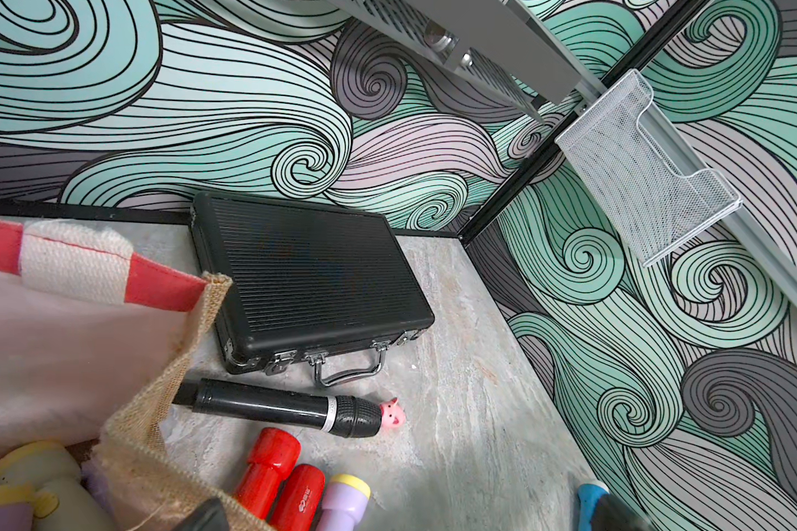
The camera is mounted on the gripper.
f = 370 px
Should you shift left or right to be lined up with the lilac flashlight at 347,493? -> Left
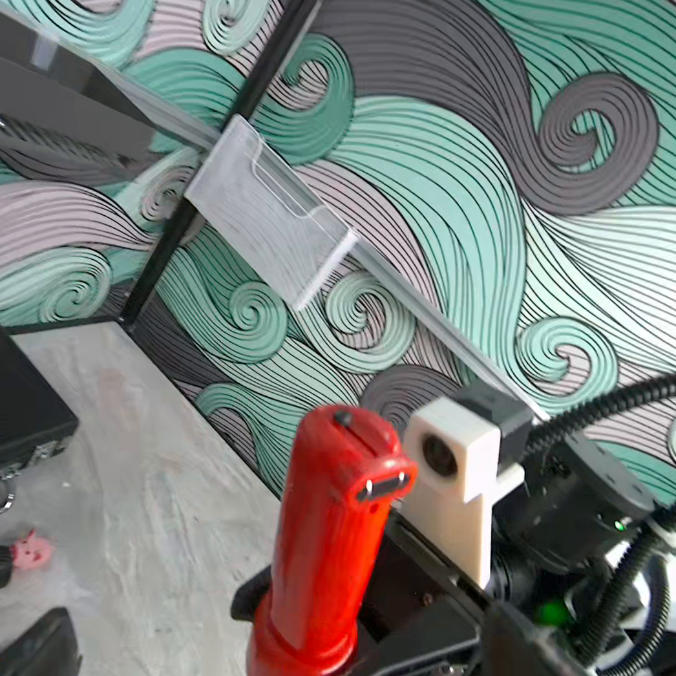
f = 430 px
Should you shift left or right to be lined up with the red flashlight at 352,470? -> Right
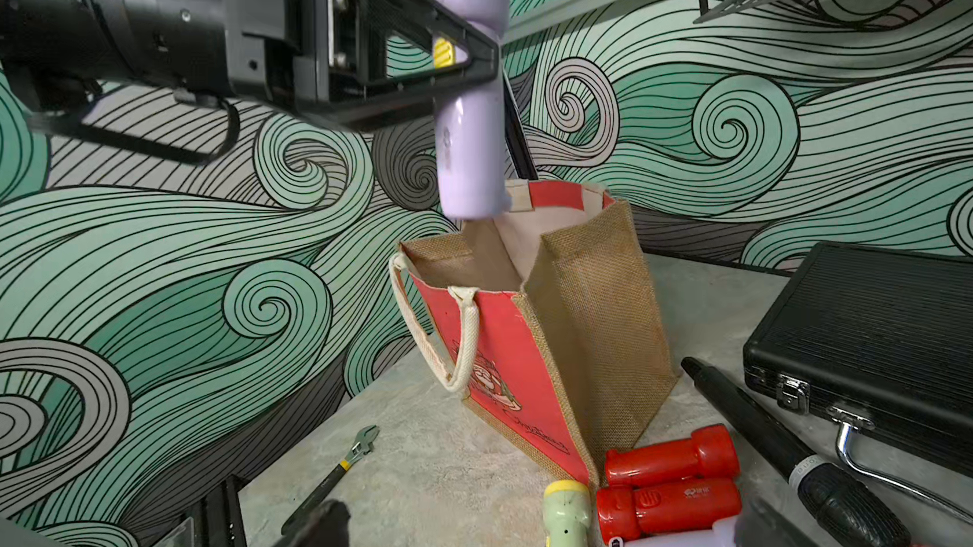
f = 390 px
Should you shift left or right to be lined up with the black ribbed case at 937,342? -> Right
